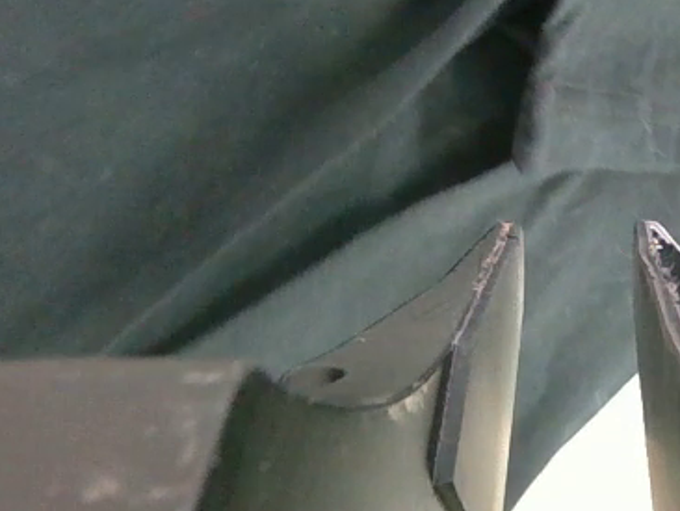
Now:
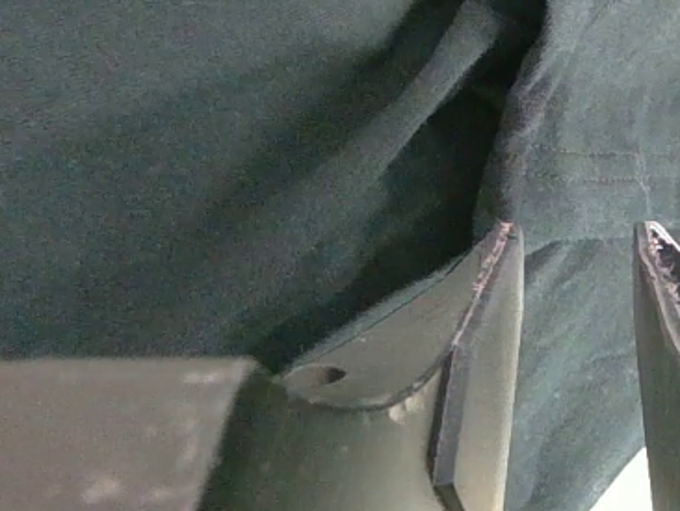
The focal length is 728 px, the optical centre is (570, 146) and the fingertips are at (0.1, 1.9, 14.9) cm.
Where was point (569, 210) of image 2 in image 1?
[582, 141]
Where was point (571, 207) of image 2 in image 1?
[584, 138]
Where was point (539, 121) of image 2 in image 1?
[556, 61]
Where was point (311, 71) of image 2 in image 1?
out of view
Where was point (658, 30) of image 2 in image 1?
out of view
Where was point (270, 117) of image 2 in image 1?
[341, 35]
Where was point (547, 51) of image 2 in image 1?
out of view
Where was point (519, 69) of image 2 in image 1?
[541, 14]
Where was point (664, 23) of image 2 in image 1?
out of view
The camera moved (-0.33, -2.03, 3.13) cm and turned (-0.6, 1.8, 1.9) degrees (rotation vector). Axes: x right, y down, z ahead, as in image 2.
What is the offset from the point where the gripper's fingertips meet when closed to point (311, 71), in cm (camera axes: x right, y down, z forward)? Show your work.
In image 1: out of view, so can't triangulate
Depth by eye: about 13.1 cm
Right of the camera = (x - centre x) * depth / focal length = (311 - 570) * 13.1 / 728 = -4.7 cm
Down from the camera = (y - centre y) * depth / focal length = (71 - 146) * 13.1 / 728 = -1.3 cm
Offset = (right, down, depth) - fingertips = (-4.7, -1.3, 13.1) - (0.1, 1.9, 14.9) = (-4.8, -3.2, -1.8) cm
Between the fingers? no
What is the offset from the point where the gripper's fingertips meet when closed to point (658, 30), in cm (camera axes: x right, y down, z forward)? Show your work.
In image 1: out of view, so can't triangulate
Depth by eye: about 18.8 cm
Right of the camera = (x - centre x) * depth / focal length = (658 - 570) * 18.8 / 728 = 2.3 cm
Down from the camera = (y - centre y) * depth / focal length = (30 - 146) * 18.8 / 728 = -3.0 cm
Offset = (right, down, depth) - fingertips = (2.3, -3.0, 18.8) - (0.1, 1.9, 14.9) = (2.2, -4.9, 3.9) cm
Between the fingers? no
